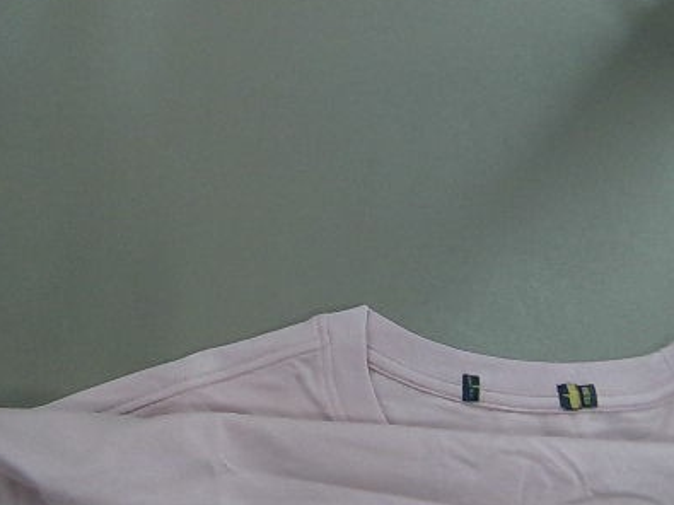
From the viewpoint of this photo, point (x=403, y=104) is 411 mm away.
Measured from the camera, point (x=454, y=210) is 394 mm away.
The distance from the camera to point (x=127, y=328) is 332 mm.
